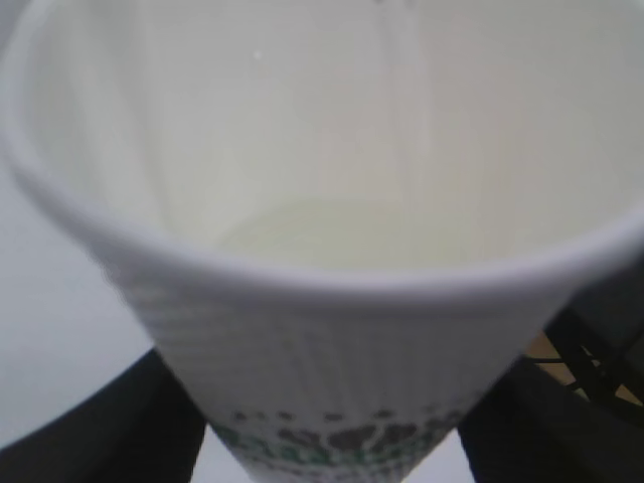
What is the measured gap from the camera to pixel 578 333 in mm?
367

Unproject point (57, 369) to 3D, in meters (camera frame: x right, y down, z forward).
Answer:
(-0.191, 0.105, 0.362)

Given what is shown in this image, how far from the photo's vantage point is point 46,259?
45.4 cm

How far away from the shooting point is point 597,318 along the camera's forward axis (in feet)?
1.18

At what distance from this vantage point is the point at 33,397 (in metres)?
0.34

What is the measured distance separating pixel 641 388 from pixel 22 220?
54.6cm

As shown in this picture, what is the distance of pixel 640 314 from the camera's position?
13.93 inches

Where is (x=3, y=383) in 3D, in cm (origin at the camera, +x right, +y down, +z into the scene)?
(-22.6, 11.3, 35.4)

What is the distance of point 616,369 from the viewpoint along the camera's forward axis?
0.34 meters

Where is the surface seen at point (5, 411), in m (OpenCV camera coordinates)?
(-0.214, 0.126, 0.337)

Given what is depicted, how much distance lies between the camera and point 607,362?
346mm

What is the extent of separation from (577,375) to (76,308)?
0.39 metres

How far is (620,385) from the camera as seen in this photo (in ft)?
1.11

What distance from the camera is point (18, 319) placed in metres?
0.40
